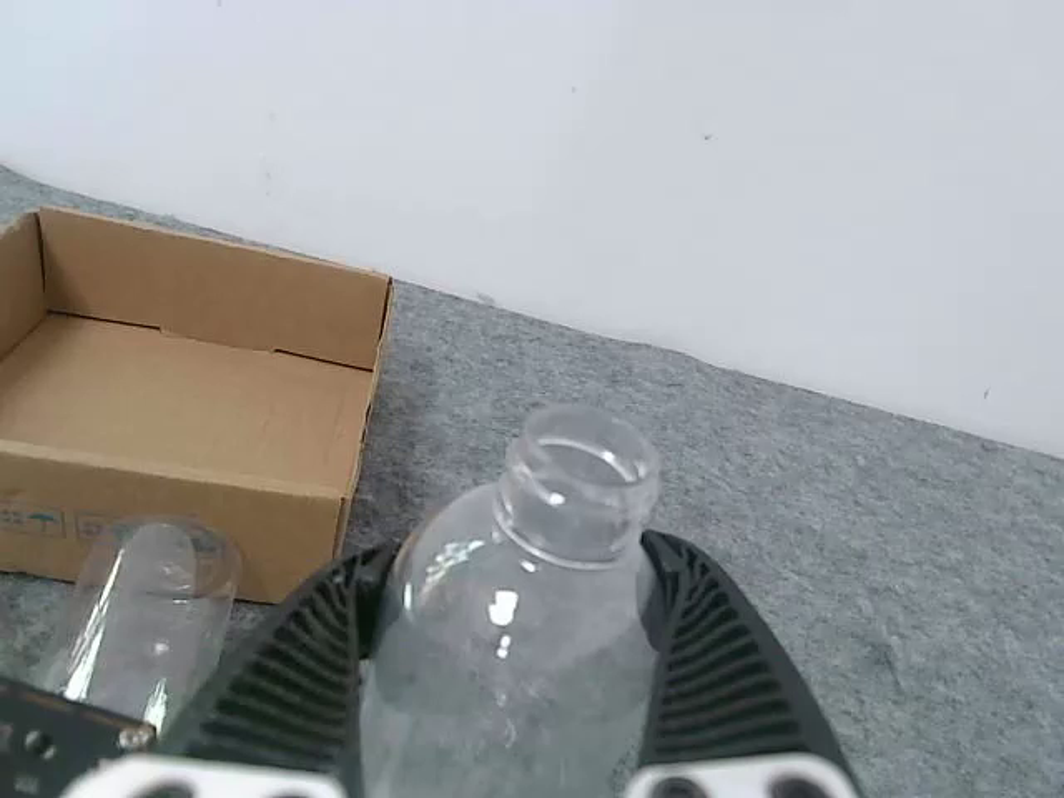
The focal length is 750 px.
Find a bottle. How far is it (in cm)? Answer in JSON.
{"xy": [511, 674], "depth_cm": 11.0}
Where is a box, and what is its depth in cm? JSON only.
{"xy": [187, 374], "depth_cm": 38.2}
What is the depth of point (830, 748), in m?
0.081
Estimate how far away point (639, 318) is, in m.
0.546
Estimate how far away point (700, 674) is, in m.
0.095
